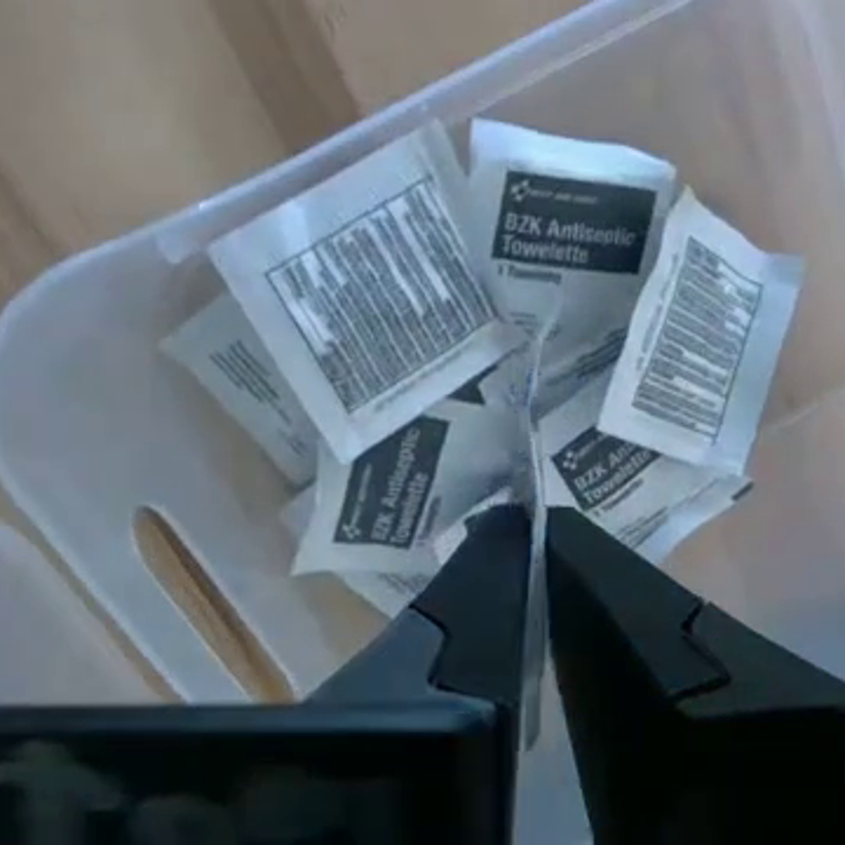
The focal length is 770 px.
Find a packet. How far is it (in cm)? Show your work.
Location: (693, 376)
Edge pixels: (668, 453), (741, 235)
Size in pixels = √((741 − 668)² + (453 − 235)²) = 230 px
Physical size ≈ 5.6 cm
Distance = focal length × physical size / size in pixels = 770 × 5.6 / 230 = 18.7 cm
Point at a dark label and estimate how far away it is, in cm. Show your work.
Location: (571, 224)
Edge pixels: (500, 214), (646, 234)
Size in pixels = √((646 − 500)² + (234 − 214)²) = 147 px
Physical size ≈ 3.6 cm
Distance = focal length × physical size / size in pixels = 770 × 3.6 / 147 = 18.9 cm
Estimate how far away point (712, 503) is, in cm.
20.0
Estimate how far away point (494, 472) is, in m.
0.187
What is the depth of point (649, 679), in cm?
6.5
